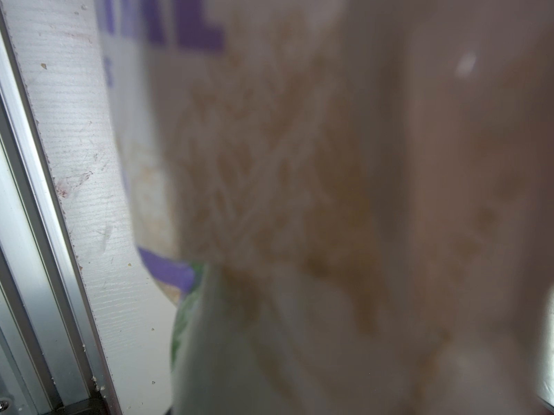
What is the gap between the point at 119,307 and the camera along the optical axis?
214mm

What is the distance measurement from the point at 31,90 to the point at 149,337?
0.718 ft

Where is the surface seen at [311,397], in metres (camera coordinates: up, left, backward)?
(-0.080, -0.015, -0.106)

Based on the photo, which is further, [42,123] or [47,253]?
[47,253]

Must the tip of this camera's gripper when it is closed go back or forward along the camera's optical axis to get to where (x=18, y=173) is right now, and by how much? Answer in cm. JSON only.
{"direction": "forward", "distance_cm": 6.5}

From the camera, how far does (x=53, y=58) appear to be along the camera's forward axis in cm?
15.2

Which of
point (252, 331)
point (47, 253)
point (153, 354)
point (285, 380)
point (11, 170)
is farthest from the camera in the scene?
point (153, 354)

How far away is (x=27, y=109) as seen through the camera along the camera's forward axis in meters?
0.154

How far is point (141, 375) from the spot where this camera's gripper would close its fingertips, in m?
0.231

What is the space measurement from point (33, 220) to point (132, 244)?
0.231 ft

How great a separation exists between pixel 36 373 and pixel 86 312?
6.6 centimetres

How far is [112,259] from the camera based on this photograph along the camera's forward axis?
200 millimetres

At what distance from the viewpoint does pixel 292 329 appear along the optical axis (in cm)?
10.0

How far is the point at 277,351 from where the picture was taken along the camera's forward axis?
112 millimetres

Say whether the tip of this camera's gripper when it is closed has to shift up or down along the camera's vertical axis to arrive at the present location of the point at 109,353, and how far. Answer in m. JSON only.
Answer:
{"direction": "down", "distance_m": 0.083}

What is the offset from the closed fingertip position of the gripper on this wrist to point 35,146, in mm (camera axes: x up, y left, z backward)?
(91, 173, -65)

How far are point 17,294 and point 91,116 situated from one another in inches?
5.85

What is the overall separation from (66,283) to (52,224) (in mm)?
50

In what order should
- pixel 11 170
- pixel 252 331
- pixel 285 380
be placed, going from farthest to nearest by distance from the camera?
pixel 11 170
pixel 252 331
pixel 285 380

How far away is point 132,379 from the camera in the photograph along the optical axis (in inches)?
9.36

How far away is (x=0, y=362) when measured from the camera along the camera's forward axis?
18.6 cm

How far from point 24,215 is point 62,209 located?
0.024m

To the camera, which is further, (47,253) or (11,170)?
(47,253)

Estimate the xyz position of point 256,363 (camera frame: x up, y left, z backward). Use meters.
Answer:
(-0.044, 0.007, -0.072)

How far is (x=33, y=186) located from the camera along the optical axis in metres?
0.166

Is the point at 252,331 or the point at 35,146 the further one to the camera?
the point at 35,146

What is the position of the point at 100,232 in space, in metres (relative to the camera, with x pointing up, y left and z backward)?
(-0.019, 0.151, -0.191)
